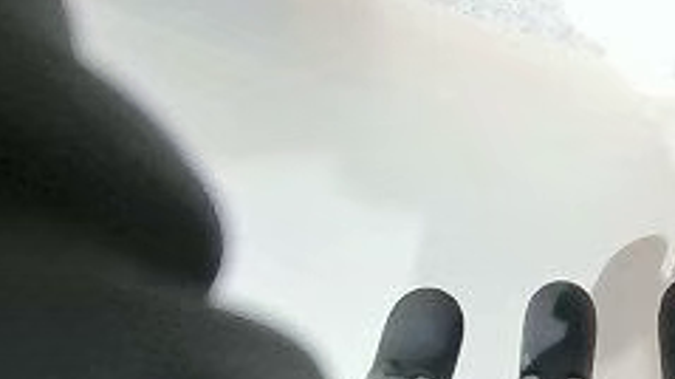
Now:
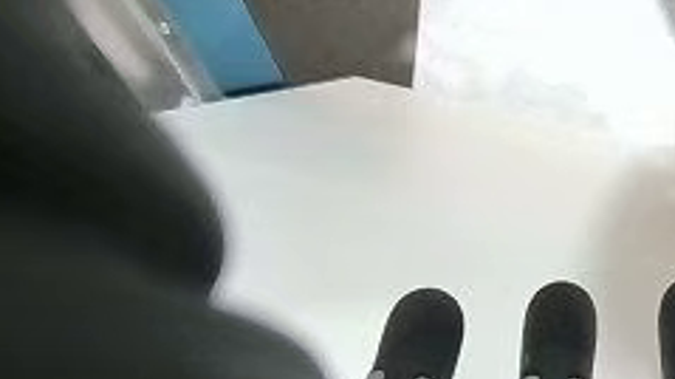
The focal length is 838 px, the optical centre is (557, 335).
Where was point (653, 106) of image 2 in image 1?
[625, 23]
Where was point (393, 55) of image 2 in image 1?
out of view
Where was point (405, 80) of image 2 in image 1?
out of view
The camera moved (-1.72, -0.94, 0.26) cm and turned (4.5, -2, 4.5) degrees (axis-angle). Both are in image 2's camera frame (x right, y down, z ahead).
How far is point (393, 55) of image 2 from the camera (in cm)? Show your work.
Same point in image 1: out of view, so can't triangulate
Depth ≈ 60.8 cm
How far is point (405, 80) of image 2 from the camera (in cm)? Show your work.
Same point in image 1: out of view, so can't triangulate
Depth ≈ 60.9 cm
